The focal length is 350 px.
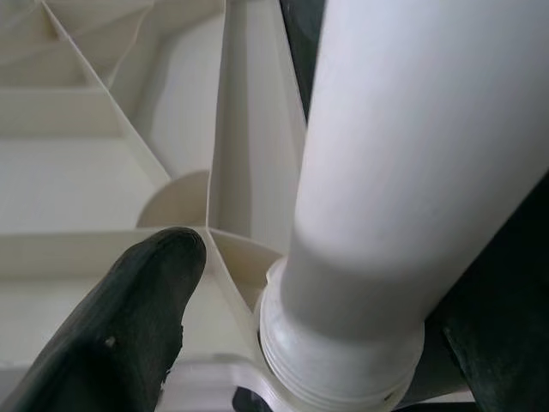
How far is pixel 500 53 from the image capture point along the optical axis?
0.049m

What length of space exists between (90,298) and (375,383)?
6.0cm

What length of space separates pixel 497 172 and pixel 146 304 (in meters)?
0.068

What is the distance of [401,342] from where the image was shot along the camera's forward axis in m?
0.073

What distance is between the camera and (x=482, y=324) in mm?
67

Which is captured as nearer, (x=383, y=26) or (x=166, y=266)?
(x=383, y=26)

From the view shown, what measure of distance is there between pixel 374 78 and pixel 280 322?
54 millimetres

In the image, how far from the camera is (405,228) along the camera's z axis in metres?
0.058

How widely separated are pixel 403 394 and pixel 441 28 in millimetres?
72

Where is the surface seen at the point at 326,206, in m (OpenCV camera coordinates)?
(0.009, 0.001, 0.060)

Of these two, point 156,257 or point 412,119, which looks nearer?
point 412,119

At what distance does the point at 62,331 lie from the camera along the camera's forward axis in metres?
0.059

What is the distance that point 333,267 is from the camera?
0.203 feet

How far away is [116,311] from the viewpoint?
0.202 feet

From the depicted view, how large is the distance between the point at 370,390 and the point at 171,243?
5.5 centimetres

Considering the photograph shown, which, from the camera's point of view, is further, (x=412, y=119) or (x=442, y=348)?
(x=442, y=348)

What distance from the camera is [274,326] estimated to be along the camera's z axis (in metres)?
0.078

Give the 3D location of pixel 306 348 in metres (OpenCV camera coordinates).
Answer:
(0.007, 0.032, 0.076)

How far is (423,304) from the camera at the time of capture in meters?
0.070

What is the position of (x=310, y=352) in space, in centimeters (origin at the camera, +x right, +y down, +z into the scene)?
(0.8, 3.3, 7.6)

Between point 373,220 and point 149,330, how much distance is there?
0.159 feet
